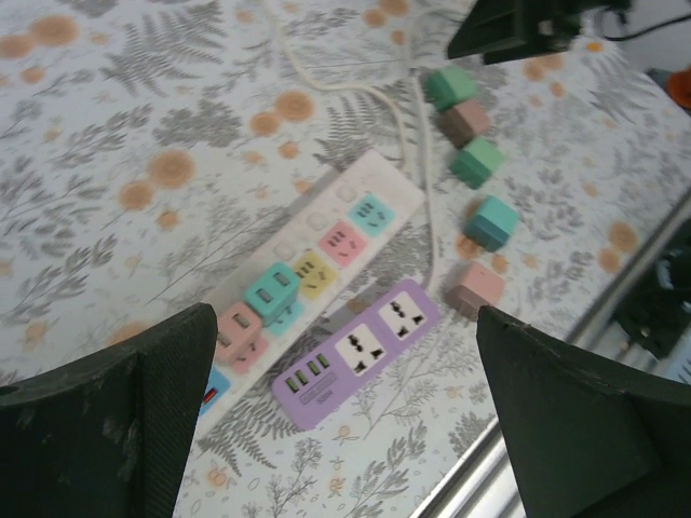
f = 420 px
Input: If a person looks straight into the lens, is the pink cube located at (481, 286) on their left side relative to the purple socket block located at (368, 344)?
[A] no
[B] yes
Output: B
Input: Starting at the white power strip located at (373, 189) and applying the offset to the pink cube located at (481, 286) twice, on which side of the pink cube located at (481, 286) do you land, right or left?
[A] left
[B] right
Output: B
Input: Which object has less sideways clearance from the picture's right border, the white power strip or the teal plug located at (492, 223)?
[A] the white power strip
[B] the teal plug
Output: B
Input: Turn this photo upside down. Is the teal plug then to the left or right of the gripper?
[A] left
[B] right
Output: A
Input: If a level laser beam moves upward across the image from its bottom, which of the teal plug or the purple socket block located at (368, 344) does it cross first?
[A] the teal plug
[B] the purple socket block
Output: B
